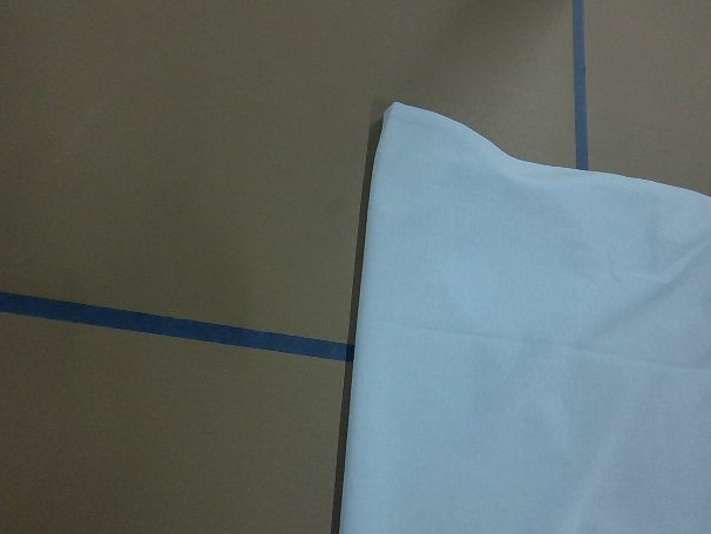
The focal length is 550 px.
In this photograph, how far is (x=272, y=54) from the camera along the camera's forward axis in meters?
0.354

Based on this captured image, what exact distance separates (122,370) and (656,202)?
0.376 meters

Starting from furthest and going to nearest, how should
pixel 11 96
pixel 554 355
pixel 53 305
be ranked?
pixel 554 355, pixel 11 96, pixel 53 305

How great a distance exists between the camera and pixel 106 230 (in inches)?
11.69

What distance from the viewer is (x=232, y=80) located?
0.341 metres

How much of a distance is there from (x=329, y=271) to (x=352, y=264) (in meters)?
0.015

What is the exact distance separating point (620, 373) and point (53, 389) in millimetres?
332

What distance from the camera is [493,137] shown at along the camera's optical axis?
0.382m

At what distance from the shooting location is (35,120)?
0.303 meters

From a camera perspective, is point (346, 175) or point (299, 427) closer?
point (299, 427)

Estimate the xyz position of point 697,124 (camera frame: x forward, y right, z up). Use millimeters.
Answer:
(436, 273, 113)

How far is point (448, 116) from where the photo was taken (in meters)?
0.378

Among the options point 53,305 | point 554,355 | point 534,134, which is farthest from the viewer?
point 534,134

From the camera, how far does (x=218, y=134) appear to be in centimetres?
32.9

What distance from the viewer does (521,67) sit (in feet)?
1.330

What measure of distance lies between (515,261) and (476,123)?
0.333ft

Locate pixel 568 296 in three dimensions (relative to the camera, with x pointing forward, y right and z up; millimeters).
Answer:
(360, 140, -19)

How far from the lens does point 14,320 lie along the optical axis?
0.273 m

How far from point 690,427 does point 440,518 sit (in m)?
0.185

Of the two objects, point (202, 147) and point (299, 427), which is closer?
point (299, 427)

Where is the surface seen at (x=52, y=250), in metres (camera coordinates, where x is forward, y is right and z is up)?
(0.287, -0.161, 0.009)

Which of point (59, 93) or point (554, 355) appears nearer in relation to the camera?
point (59, 93)

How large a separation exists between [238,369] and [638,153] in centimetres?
33.2
